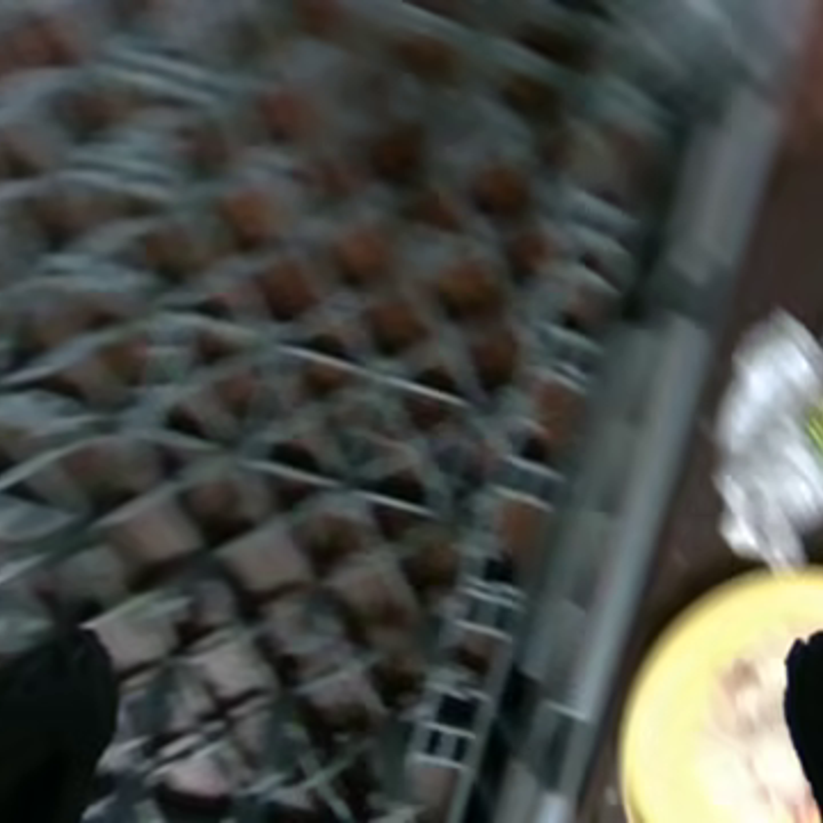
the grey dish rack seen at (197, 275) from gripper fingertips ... 12 in
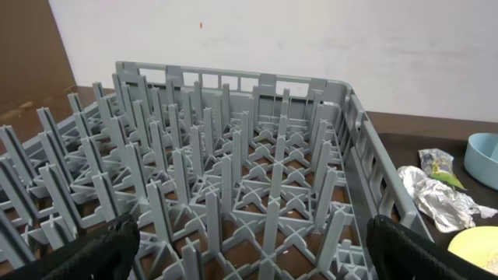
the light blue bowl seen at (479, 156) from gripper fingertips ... 17 in
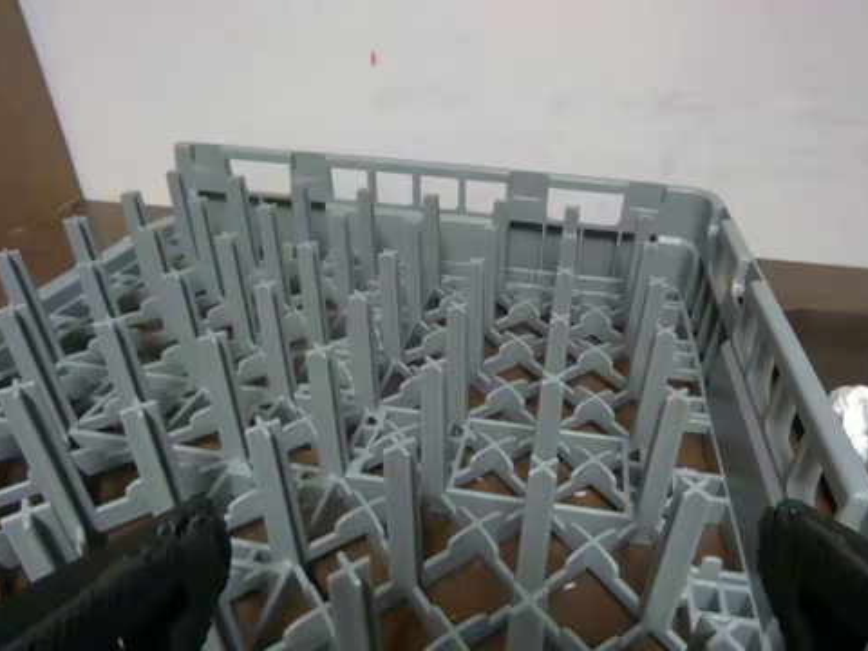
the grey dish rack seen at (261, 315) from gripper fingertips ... 10 in
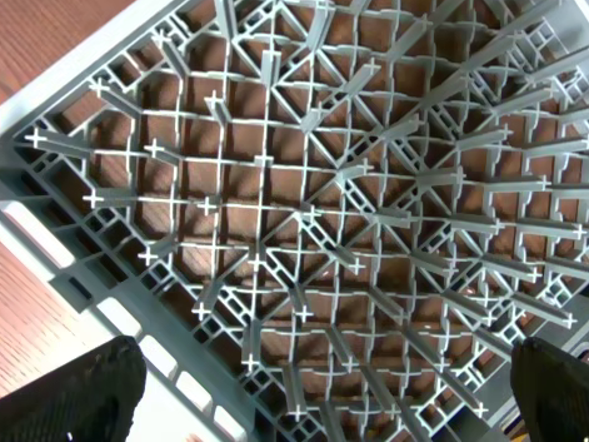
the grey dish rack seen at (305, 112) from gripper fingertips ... 12 in
